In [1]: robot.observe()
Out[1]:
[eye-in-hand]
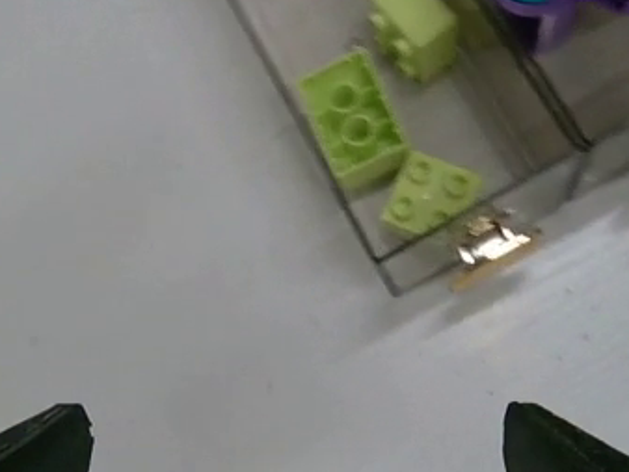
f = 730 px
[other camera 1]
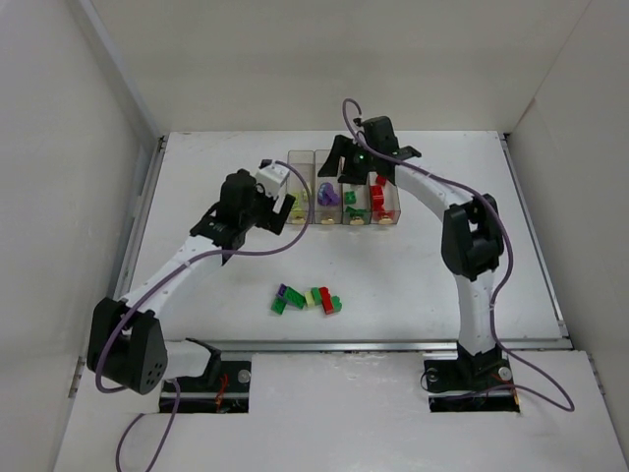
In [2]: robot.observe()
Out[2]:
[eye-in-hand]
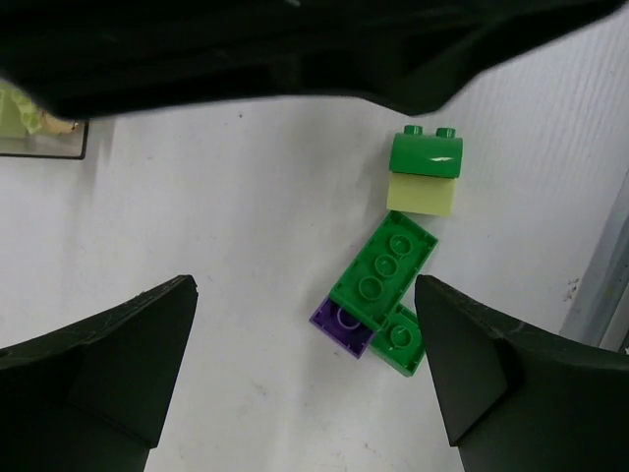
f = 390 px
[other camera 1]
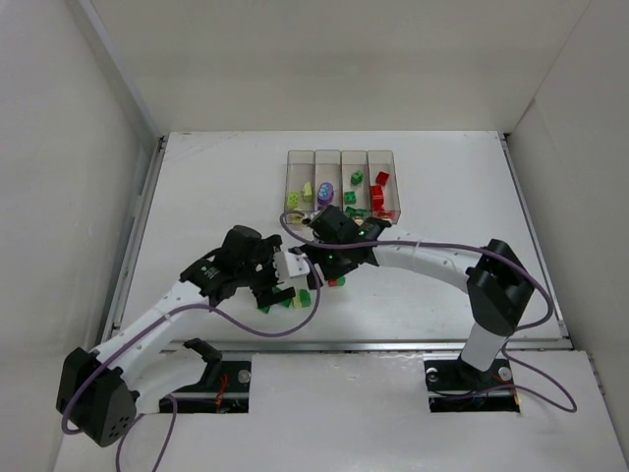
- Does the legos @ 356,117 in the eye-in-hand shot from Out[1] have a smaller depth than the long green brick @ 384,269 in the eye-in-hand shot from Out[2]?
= no
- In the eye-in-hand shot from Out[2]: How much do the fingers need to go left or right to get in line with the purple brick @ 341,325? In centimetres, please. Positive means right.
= +1.8
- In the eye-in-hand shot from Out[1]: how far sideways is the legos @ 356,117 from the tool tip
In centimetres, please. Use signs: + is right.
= +2.1
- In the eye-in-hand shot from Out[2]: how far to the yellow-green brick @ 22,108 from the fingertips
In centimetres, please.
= 24.7
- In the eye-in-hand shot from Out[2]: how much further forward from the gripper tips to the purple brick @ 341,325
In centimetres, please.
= 0.9
